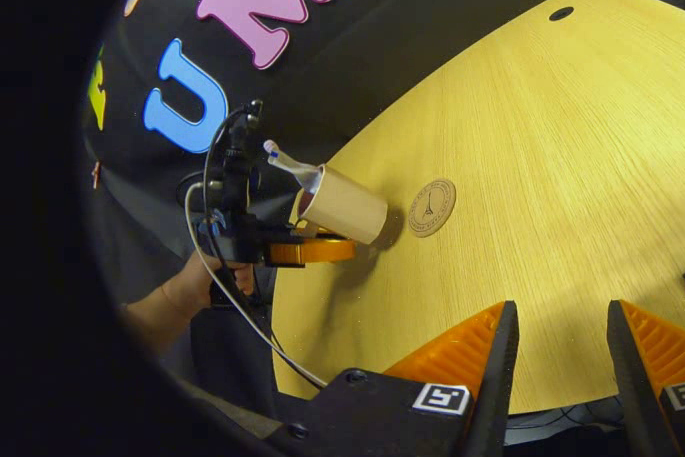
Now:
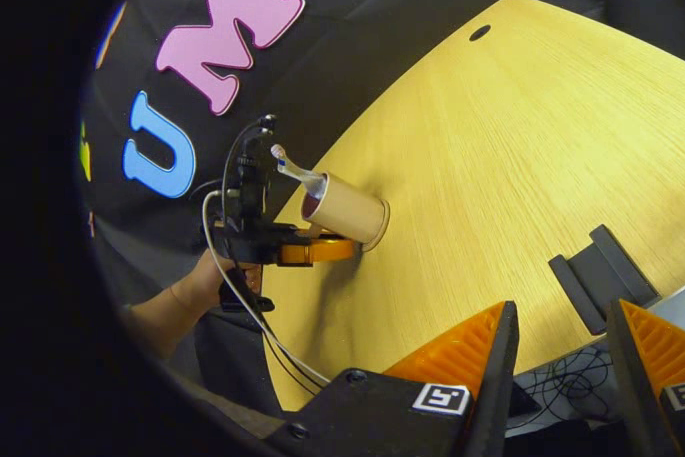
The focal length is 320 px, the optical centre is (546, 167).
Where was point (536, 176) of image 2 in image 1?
[654, 174]
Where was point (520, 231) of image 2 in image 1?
[636, 234]
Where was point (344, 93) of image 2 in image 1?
[402, 61]
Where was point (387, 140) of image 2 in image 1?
[451, 114]
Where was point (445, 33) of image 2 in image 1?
[519, 10]
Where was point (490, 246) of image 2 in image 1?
[595, 248]
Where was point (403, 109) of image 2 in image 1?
[471, 83]
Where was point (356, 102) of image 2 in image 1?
[413, 72]
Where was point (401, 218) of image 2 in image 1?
[470, 203]
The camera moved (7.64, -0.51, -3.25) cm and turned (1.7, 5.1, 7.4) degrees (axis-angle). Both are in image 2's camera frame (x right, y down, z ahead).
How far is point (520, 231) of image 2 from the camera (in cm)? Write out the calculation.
Match in image 1: (636, 234)
Lens distortion: too large to triangulate
Depth ≈ 26.7 cm
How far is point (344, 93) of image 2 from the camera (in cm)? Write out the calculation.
Match in image 1: (402, 61)
Lens distortion: too large to triangulate
Depth ≈ 67.1 cm
